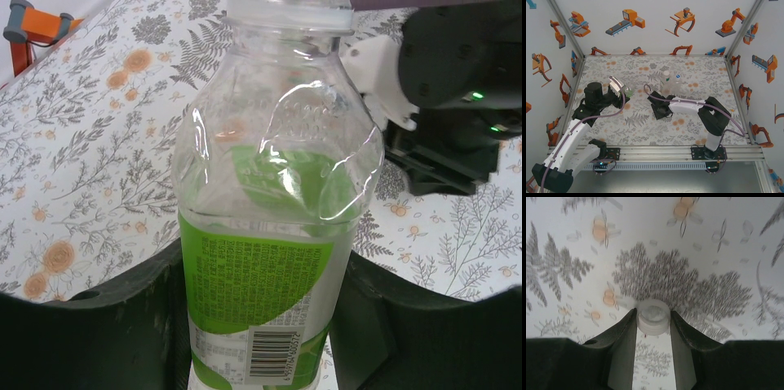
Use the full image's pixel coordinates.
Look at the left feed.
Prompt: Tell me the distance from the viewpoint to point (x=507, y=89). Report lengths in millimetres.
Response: 153 mm

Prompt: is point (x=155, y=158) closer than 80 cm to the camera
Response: Yes

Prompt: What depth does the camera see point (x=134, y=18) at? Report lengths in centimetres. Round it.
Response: 50 cm

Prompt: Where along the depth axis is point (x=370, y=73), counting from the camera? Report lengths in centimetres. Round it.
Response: 23 cm

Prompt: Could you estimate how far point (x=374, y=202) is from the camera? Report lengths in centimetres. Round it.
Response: 36 cm

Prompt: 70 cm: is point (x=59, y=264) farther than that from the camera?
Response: No

